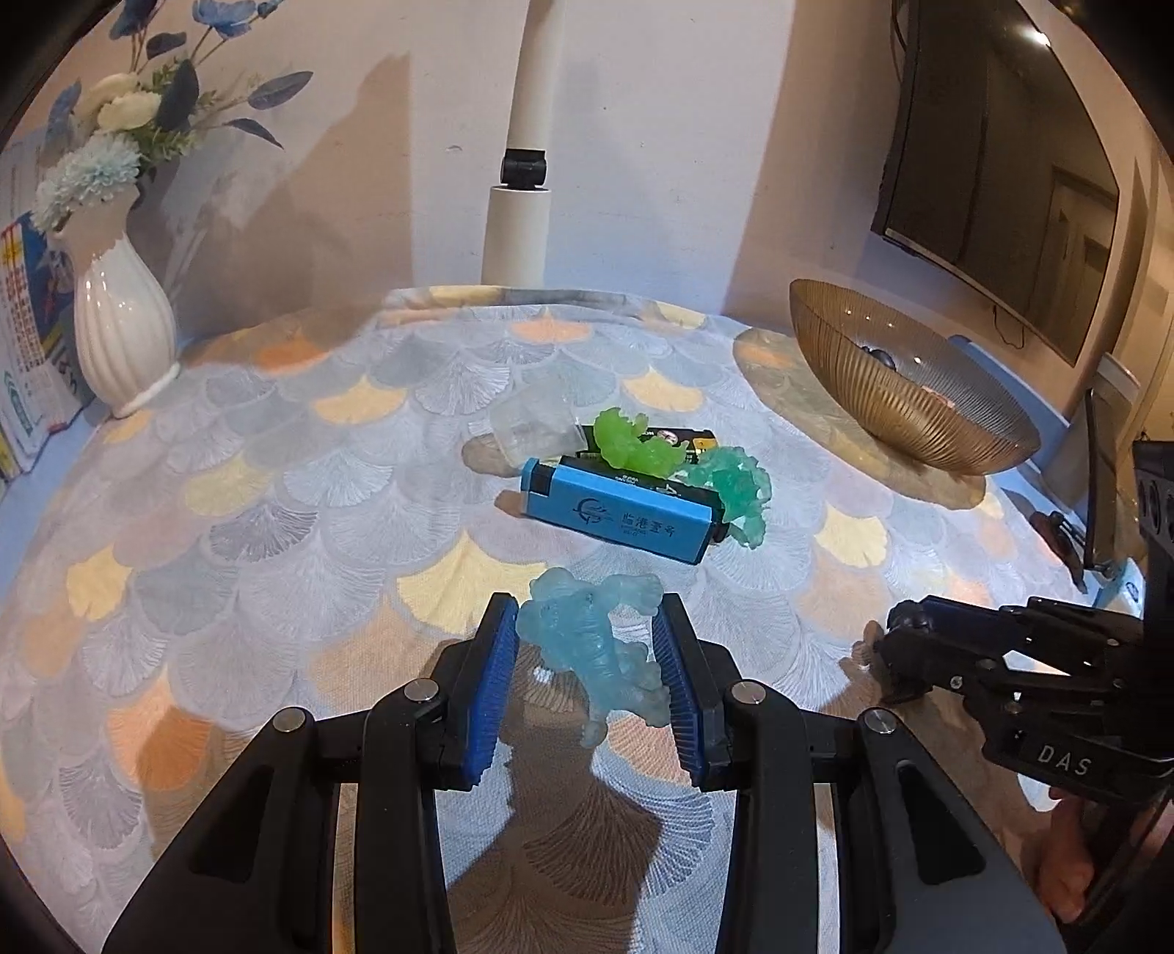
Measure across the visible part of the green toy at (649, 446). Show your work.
Physical size ~ 4.6 cm
Opposite edges: (593, 432), (686, 456)
Size in the image = sqrt((686 - 593)**2 + (456 - 432)**2) = 96 px
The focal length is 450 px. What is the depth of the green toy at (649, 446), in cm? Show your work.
Depth = focal length * physical size / size in the image = 450 * 4.6 / 96 = 21.6 cm
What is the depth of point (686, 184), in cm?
35.1
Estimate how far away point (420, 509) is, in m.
0.18
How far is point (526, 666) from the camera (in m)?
0.14
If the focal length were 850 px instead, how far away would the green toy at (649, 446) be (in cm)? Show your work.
Depth = focal length * physical size / size in the image = 850 * 4.6 / 96 = 40.7 cm
